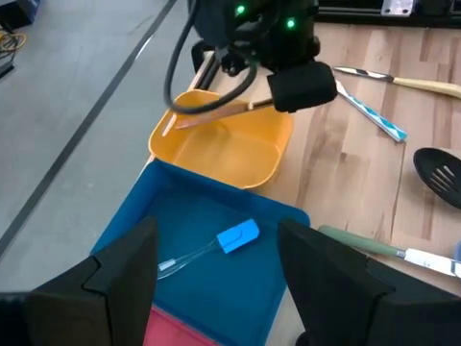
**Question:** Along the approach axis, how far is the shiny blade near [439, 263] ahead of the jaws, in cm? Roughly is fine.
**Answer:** 22 centimetres.

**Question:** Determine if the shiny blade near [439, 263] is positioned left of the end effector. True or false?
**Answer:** False.

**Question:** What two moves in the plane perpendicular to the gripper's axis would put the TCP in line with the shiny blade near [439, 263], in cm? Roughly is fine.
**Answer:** Right 29 centimetres and down 17 centimetres.

